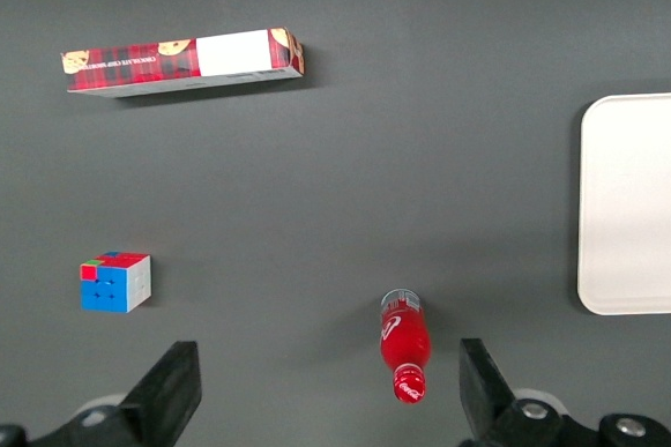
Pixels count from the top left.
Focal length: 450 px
Does the TCP fall short of the colour cube after 20 cm along its heading? Format: JSON
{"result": true}
Would the gripper have to move left or right to meet the red bottle? Format: JSON
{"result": "right"}
How much lateral travel brings the tool tip in line with the colour cube in cm? Format: JSON Use signs: + is right.
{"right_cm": -26.8}
Give the up/down error between the gripper's forward axis and the red bottle, measured in the wrist camera view. In cm, please. Format: JSON Use signs: + is up.
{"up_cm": -13.5}
find the forward offset of the red bottle from the fingertips along the tool axis
In cm, please. Format: JSON
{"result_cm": 25.5}
